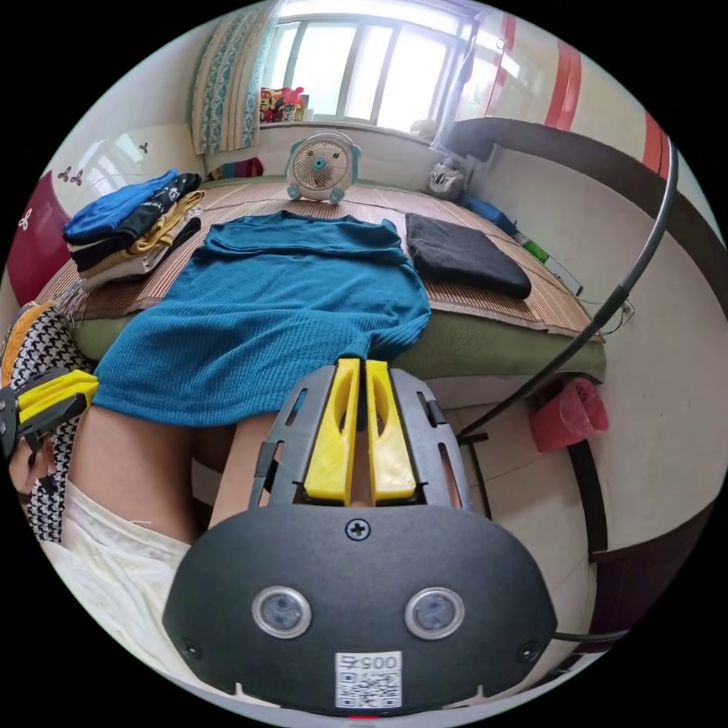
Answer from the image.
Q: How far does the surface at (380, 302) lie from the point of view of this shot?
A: Looking through the camera, the surface at (380, 302) is about 360 mm away.
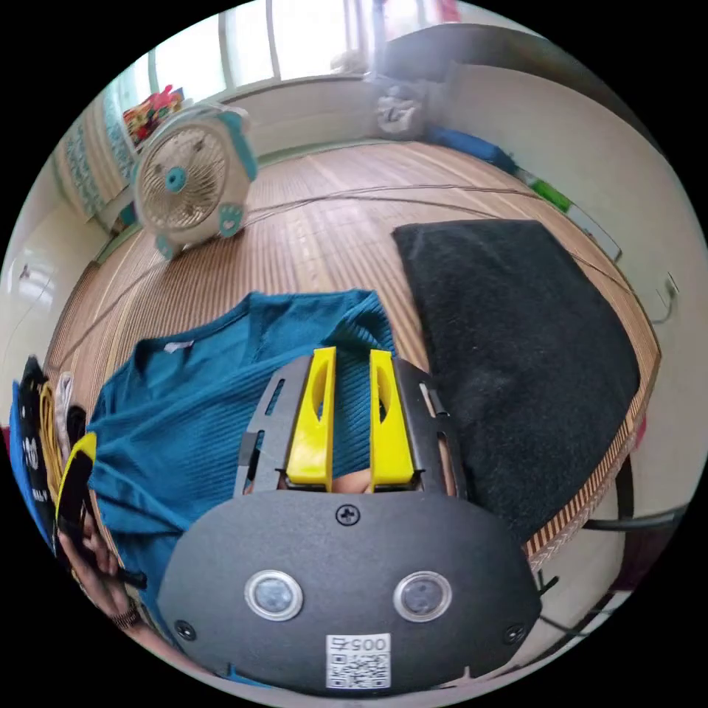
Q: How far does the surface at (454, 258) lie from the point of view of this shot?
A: Looking through the camera, the surface at (454, 258) is about 196 mm away.
